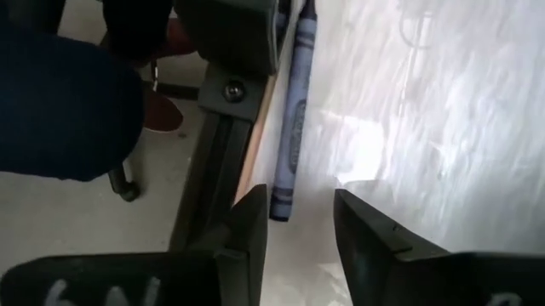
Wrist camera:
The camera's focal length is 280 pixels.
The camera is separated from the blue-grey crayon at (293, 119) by 11 centimetres.
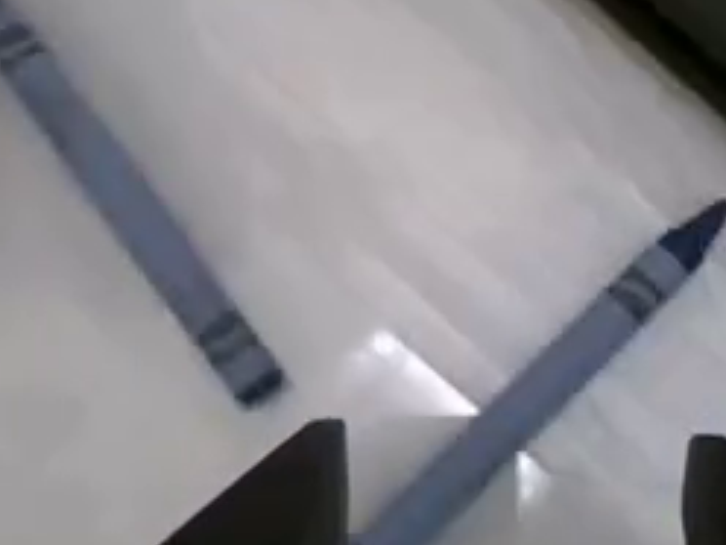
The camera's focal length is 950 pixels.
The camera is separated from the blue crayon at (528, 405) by 16 centimetres.
